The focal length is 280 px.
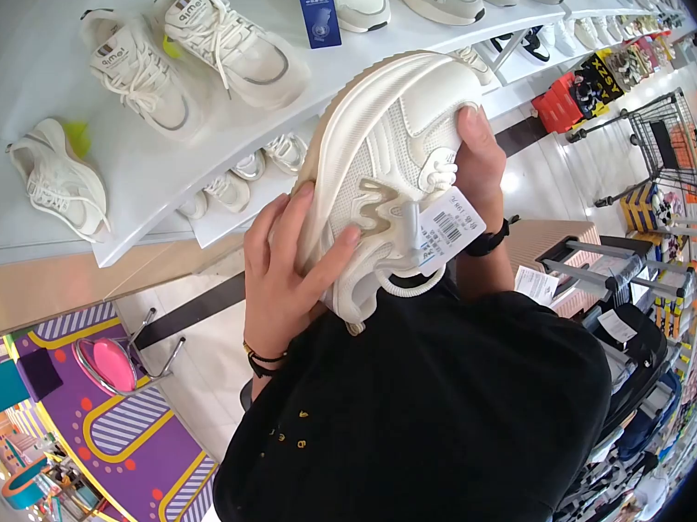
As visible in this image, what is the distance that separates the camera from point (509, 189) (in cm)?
134.7

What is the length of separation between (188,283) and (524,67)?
1.833 meters

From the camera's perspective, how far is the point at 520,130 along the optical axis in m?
1.399

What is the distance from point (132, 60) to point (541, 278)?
3.424 feet

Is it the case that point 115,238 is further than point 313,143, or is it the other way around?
point 115,238

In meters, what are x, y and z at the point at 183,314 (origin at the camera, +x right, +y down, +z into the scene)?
(-0.974, 0.336, 1.470)

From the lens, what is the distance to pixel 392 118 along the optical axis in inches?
6.76

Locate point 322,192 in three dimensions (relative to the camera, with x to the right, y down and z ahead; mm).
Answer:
(-19, -53, 214)

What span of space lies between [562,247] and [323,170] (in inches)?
35.83

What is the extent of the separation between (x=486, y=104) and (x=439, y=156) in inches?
58.80

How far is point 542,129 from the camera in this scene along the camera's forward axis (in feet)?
4.411

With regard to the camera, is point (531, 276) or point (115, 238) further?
point (531, 276)

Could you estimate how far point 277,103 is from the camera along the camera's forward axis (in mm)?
289

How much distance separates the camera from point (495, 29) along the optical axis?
0.297m

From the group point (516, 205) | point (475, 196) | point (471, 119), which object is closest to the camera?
point (471, 119)

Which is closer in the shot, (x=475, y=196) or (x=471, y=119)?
(x=471, y=119)

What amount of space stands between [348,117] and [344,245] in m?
0.093

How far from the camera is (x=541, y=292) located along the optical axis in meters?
0.733

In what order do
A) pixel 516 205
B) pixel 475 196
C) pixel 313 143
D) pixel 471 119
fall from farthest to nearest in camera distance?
pixel 516 205 > pixel 475 196 > pixel 313 143 > pixel 471 119

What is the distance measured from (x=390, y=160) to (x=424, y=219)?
4.8 centimetres

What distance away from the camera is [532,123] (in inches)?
51.98

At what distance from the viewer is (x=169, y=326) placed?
1493mm

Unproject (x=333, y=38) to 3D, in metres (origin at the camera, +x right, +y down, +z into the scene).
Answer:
(-0.013, -0.299, 0.296)
